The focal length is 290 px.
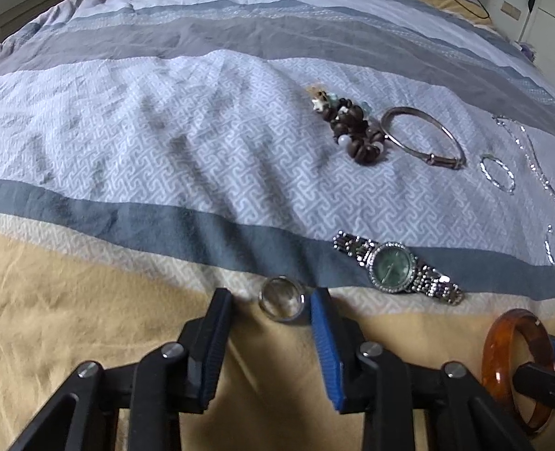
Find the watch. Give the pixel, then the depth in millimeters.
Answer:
(393, 268), 121 millimeters

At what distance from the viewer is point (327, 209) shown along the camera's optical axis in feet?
0.45

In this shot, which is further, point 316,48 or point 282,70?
point 316,48

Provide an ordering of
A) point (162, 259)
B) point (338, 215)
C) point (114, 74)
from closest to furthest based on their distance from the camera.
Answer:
1. point (162, 259)
2. point (338, 215)
3. point (114, 74)

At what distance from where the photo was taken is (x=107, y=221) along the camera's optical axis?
0.12 m

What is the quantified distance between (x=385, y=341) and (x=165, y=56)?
0.29 meters

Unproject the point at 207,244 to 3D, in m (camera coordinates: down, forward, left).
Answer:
(0.008, 0.120, 0.030)

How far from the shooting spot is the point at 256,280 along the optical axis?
0.373ft

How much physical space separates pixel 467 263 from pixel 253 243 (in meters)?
0.11

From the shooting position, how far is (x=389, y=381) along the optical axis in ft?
0.21

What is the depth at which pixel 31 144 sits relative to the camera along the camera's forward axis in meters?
0.15

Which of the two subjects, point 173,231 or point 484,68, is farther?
point 484,68

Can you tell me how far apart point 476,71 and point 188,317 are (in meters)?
0.46

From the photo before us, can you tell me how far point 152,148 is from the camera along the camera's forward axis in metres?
0.15

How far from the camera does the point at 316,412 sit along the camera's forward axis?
0.281 ft

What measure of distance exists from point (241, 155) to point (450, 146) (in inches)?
6.10

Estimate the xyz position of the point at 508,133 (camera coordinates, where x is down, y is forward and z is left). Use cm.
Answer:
(-9.2, 21.2, -23.7)

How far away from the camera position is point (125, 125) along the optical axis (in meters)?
0.16
